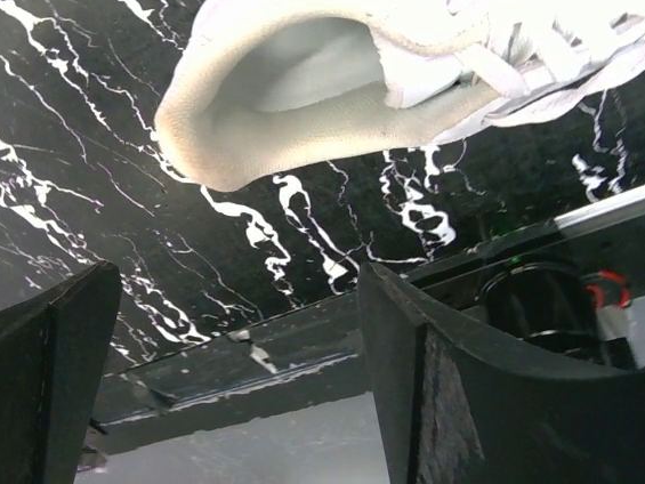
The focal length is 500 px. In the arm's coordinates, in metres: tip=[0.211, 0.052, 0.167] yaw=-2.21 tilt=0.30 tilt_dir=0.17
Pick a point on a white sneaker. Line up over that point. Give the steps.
White sneaker: at (379, 43)
Spot straight below the gripper: (274, 161)
Error right in the picture: about 0.033 m
Error up in the picture: about 0.052 m
Picture right, in the arm's axes = (cos(yaw), sin(yaw)) = (cos(-2.21), sin(-2.21)) = (-0.597, -0.803)
Picture up, in the arm's axes = (-sin(yaw), cos(yaw)) = (0.803, -0.597)
Move = error right * picture right + error up * picture up = 0.033 * (-0.597, -0.803) + 0.052 * (0.803, -0.597) = (0.022, -0.058) m
New position = tip + move = (0.211, 0.052) + (0.022, -0.058) = (0.233, -0.006) m
Distance to move = sqrt(0.022^2 + (-0.058)^2) = 0.062 m
Lined up to begin with (within 0.02 m)? 0.062 >= 0.02, so no
